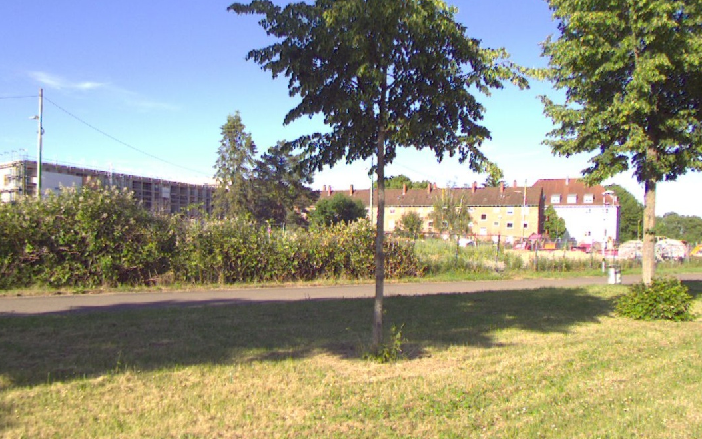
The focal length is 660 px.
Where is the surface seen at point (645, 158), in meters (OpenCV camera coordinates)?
(7.09, -1.41, 17.41)

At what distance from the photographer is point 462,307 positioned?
15.8 meters

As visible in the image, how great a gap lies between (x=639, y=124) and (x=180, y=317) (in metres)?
10.6

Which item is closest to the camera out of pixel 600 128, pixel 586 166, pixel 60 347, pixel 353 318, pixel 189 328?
pixel 60 347

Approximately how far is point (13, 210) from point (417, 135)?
10912 millimetres

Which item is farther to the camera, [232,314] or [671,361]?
[232,314]

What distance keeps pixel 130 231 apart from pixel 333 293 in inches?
228

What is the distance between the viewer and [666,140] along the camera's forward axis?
16.8m

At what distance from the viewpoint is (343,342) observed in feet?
32.4

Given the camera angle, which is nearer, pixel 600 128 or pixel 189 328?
pixel 189 328

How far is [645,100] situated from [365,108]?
8.13m

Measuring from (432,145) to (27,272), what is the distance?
419 inches

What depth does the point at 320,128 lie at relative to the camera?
1030 cm

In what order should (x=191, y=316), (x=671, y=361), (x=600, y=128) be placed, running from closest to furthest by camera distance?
1. (x=671, y=361)
2. (x=191, y=316)
3. (x=600, y=128)

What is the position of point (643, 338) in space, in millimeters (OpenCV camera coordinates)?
(4885, 1957, 11919)

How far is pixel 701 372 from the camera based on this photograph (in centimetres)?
796

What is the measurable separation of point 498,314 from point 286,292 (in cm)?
566

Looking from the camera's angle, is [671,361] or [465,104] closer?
[671,361]

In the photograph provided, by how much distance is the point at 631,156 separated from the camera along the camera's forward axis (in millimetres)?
17719

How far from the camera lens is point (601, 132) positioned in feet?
57.6

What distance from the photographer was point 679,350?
10372 millimetres

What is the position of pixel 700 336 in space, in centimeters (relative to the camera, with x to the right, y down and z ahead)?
(584, 194, 1208)

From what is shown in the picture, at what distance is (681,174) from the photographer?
18.4m
